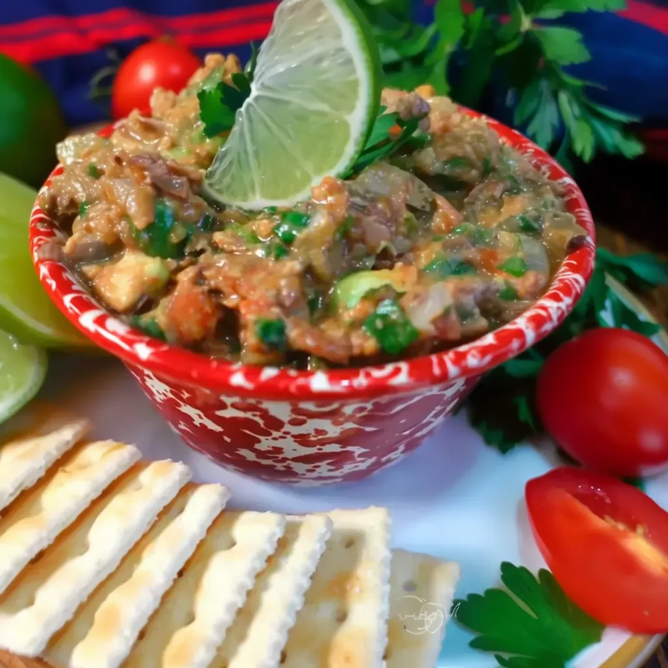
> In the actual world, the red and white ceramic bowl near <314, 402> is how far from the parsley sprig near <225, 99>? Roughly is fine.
About 65mm.
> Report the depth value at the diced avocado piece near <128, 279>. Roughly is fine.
About 191mm.
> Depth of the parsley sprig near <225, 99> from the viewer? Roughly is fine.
About 206mm.
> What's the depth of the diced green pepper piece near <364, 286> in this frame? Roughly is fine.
About 186mm.
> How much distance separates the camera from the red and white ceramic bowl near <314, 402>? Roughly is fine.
About 181mm.
